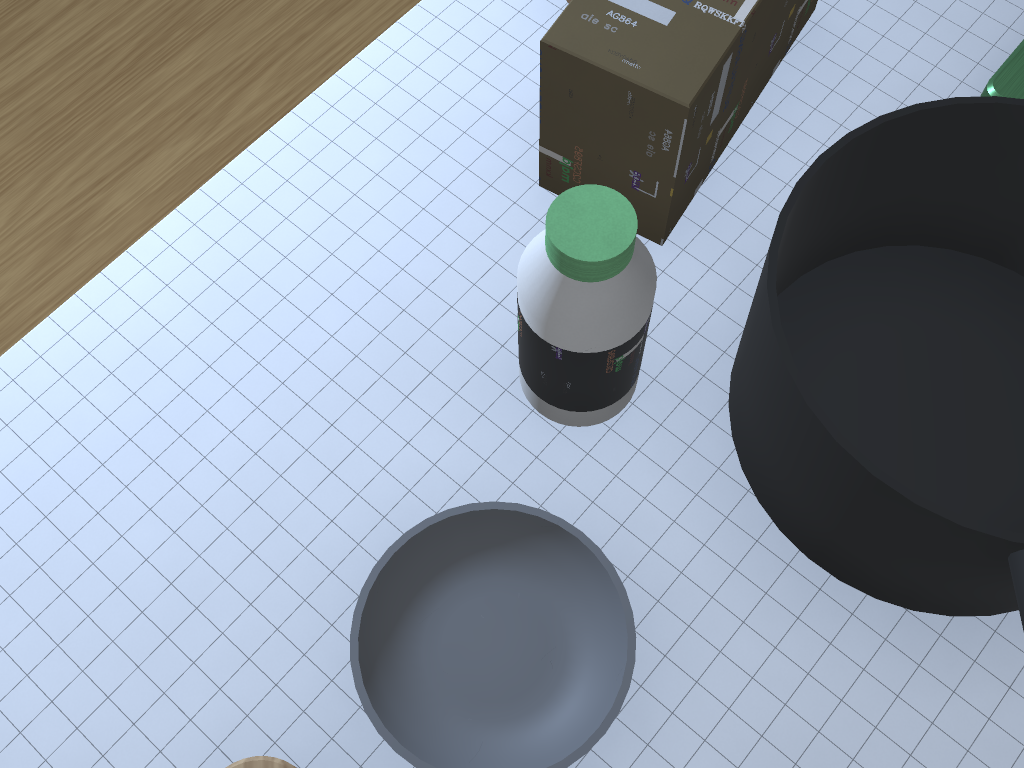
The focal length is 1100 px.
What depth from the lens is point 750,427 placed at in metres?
0.412

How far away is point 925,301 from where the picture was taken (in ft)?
1.527

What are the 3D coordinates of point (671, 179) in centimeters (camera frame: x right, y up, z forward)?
(6.4, 8.2, 44.0)

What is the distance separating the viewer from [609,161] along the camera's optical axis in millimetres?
453

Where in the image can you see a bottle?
(584,307)

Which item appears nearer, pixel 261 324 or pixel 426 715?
pixel 426 715

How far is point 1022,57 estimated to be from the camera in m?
0.511

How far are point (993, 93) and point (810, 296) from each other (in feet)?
0.456

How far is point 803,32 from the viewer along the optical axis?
0.535 metres

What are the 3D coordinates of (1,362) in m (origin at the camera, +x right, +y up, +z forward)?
(-0.216, 0.009, 0.465)

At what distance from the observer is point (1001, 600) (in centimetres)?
38.8

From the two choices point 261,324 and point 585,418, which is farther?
point 261,324

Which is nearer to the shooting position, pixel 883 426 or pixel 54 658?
pixel 54 658

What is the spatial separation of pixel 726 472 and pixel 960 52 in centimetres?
25.1

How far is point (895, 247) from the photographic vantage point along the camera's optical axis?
0.477 meters

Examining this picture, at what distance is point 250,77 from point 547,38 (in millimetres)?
1259

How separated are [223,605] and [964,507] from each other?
0.288 meters

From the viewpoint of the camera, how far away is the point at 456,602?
0.413 m
